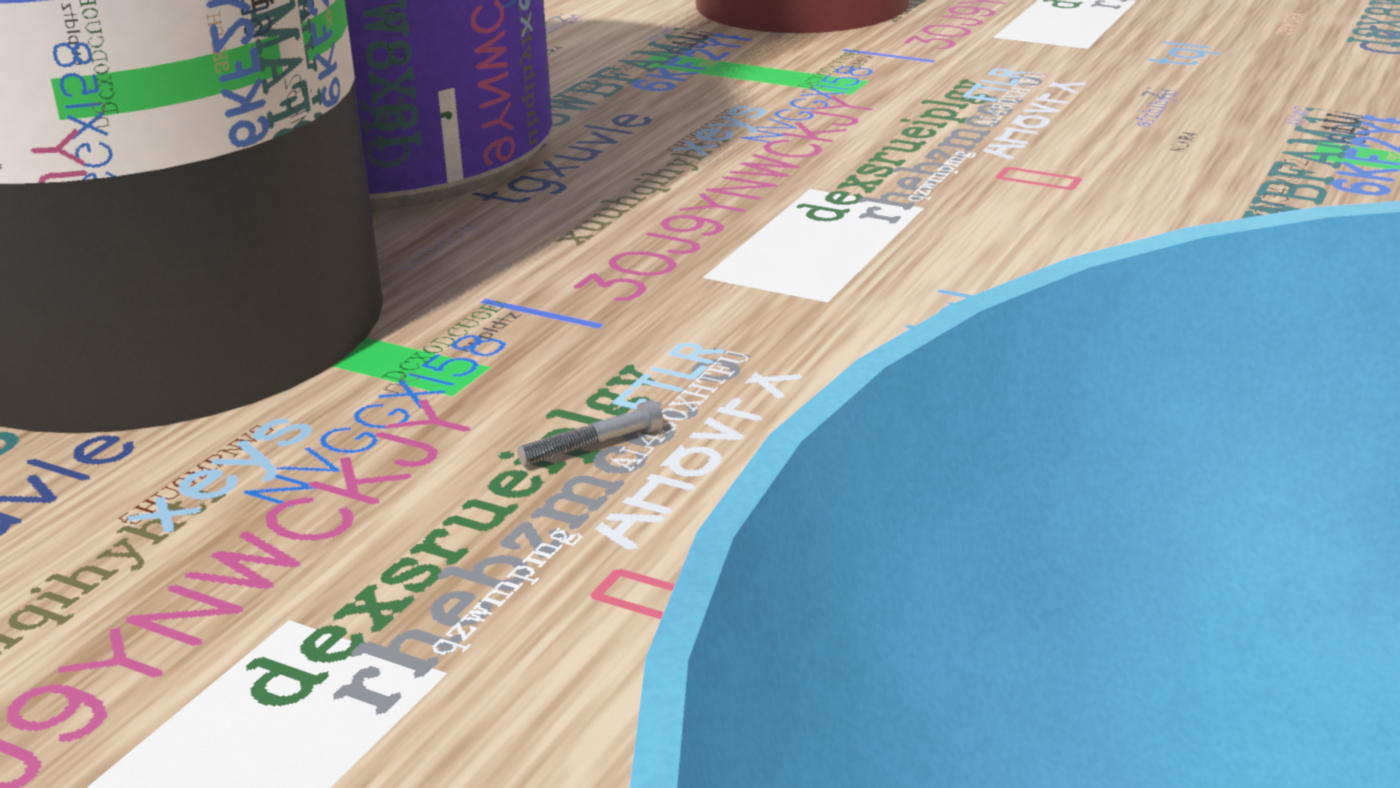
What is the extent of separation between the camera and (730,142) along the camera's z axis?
349 millimetres

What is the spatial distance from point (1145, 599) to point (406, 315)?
0.15m

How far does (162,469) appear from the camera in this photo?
23.7cm

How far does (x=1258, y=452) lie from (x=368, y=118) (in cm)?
18.8

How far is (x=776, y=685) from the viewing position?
12.8cm

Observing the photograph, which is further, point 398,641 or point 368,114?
point 368,114

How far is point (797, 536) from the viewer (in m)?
0.14

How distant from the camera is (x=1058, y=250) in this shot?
0.30 metres

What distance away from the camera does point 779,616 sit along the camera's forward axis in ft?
0.43

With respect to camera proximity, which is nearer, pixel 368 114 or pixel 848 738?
pixel 848 738

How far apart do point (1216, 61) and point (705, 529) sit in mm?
302

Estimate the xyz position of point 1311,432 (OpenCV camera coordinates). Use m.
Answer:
(0.067, 0.004, 0.179)

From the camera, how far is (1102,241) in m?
0.30

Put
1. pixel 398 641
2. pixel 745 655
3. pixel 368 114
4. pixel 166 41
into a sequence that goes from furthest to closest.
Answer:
pixel 368 114 → pixel 166 41 → pixel 398 641 → pixel 745 655

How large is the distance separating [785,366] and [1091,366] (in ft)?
0.31

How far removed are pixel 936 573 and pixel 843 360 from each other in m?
0.11

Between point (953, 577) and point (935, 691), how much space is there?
0.01 m

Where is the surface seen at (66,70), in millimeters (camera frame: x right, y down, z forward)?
(-85, -43, 221)

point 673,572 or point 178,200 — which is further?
point 178,200

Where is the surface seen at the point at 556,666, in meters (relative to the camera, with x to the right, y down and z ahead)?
(-0.017, 0.032, 0.195)

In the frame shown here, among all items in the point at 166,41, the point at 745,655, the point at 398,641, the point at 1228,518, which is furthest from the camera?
the point at 166,41

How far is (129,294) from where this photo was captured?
0.778 feet

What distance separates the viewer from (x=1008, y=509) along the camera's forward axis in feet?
0.53
